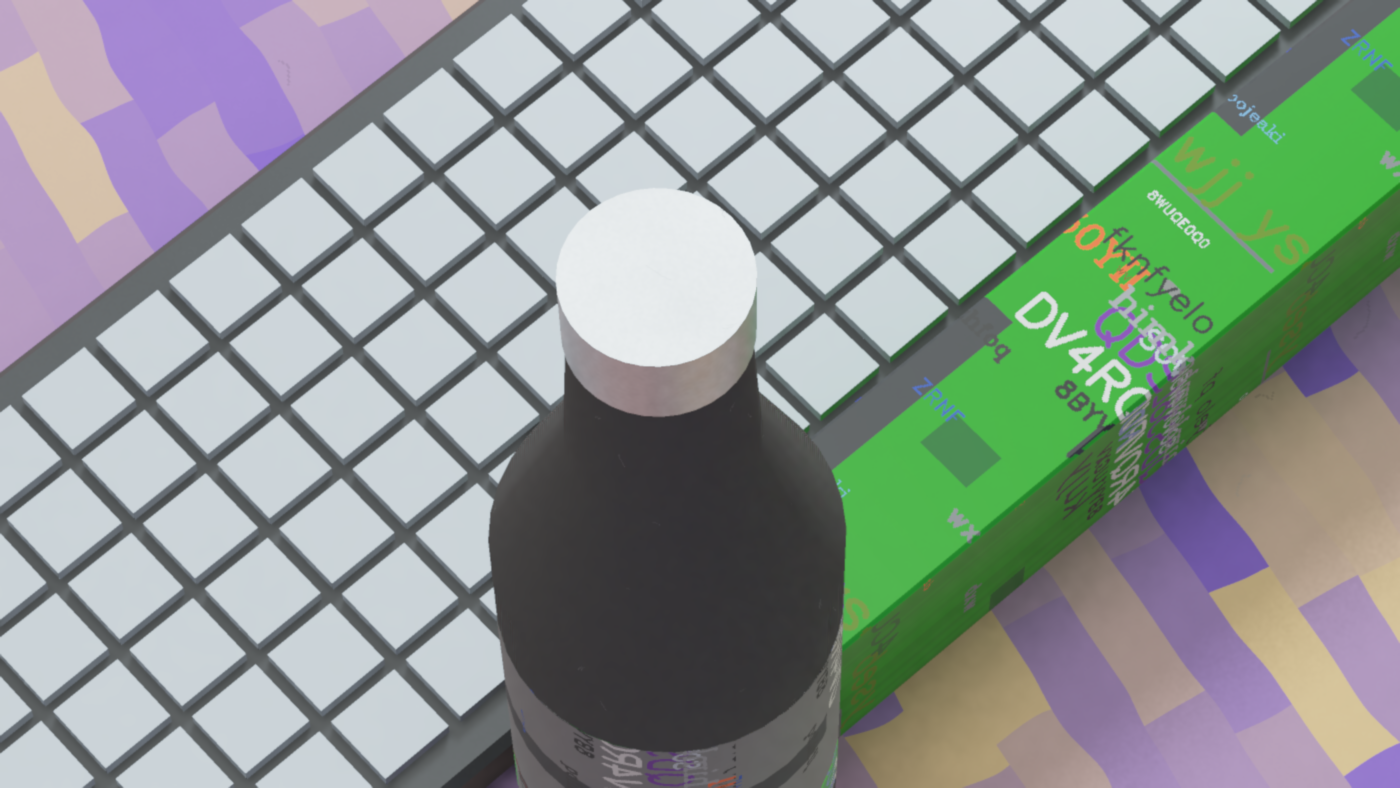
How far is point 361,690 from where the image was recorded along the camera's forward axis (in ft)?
2.933

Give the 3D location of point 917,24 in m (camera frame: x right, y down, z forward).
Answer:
(0.045, -0.076, 0.955)

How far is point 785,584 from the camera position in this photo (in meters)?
0.752

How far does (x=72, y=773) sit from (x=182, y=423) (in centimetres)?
7.6

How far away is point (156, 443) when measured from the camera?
0.914 metres

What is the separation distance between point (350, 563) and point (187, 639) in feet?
0.115

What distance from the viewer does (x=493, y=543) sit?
2.521ft

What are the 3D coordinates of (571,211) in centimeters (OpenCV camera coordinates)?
(-2.6, -3.7, 93.6)

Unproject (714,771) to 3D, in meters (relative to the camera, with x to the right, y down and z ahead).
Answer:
(0.002, 0.065, 0.790)

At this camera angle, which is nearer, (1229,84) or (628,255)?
(628,255)

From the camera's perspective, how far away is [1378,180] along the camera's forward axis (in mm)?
906

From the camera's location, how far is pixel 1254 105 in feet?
2.998

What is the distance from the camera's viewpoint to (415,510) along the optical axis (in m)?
0.907

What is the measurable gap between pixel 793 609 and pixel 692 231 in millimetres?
90

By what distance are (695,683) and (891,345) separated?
0.590 feet

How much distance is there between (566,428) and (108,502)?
210 mm

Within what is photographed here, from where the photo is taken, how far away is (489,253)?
3.059 ft

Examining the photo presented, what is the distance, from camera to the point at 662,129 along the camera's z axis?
37.19 inches
